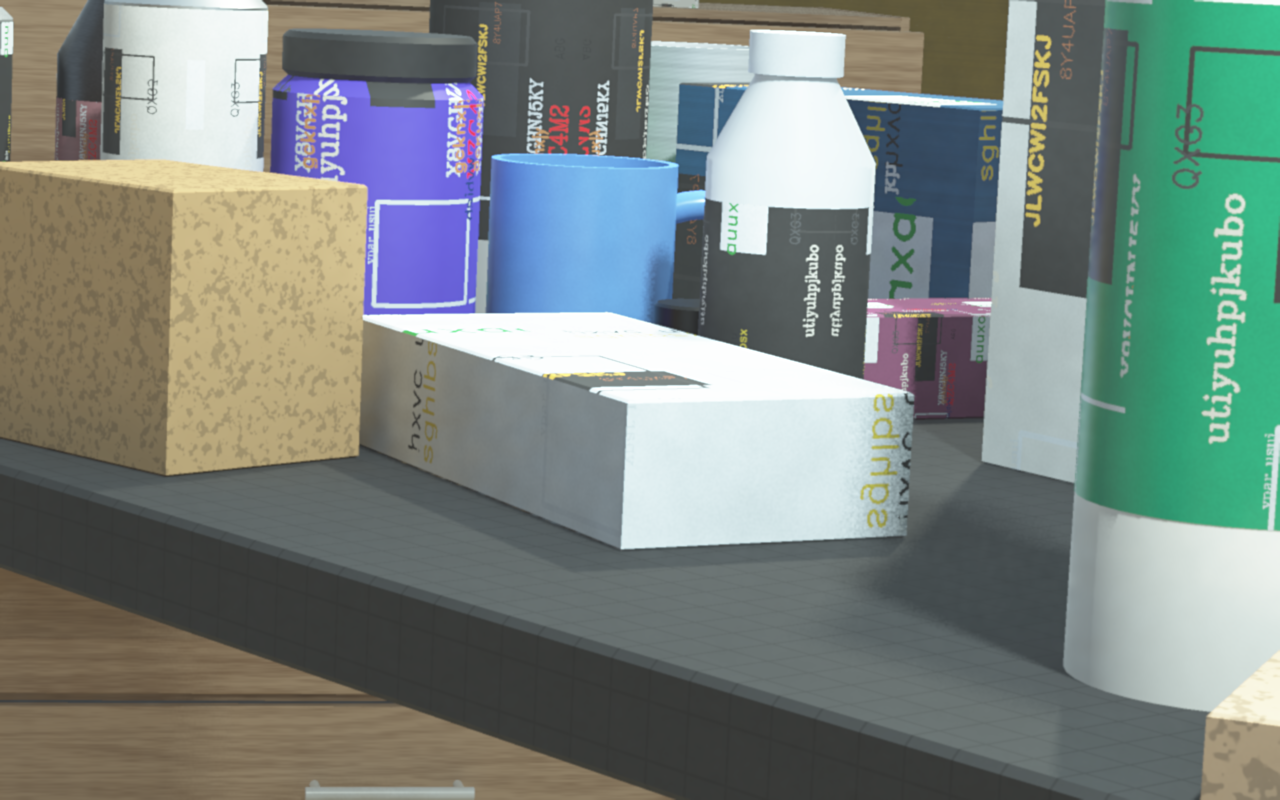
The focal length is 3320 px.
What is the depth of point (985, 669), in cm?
73.9
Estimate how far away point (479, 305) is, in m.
1.288
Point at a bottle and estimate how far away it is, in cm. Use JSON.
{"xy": [790, 211], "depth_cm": 102.4}
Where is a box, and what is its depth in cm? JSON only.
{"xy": [180, 314], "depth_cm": 94.0}
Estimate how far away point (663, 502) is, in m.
0.865
